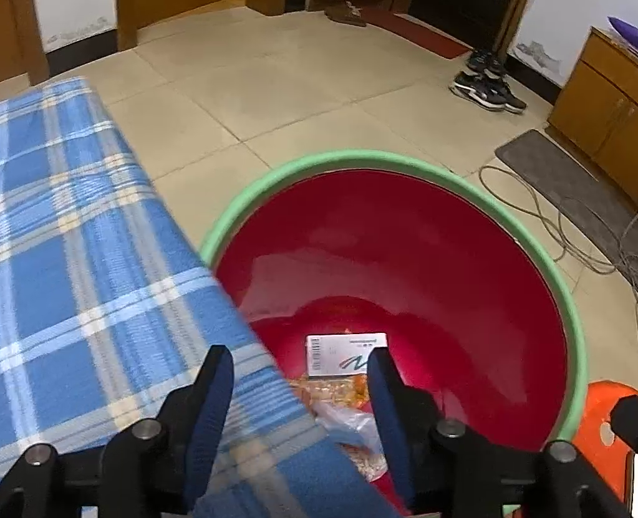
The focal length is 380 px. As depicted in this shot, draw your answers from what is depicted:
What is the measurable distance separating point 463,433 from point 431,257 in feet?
0.83

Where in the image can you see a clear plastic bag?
(350, 422)

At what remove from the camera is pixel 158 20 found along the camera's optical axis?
1.70 m

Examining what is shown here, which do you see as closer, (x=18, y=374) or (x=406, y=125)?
(x=18, y=374)

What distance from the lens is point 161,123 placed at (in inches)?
44.68

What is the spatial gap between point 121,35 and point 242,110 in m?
0.85

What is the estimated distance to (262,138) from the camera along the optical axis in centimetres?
114.4

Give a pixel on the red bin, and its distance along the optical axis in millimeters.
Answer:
[466, 282], 307 millimeters

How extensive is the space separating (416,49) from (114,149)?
2084 millimetres

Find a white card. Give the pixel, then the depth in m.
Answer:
[347,352], 0.412 m

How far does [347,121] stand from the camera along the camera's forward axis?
1.27 m

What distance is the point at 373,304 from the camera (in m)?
0.41

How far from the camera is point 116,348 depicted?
147mm

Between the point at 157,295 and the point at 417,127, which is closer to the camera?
the point at 157,295

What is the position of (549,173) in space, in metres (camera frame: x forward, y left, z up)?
(1.305, -0.920, 0.337)

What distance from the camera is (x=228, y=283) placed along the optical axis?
0.24 m

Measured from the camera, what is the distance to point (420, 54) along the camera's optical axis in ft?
5.97

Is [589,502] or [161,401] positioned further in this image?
[161,401]

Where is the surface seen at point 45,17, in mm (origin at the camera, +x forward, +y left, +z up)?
(1044, 1124, 1006)

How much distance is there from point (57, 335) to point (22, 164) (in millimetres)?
139

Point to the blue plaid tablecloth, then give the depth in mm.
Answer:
(29, 251), 165 mm
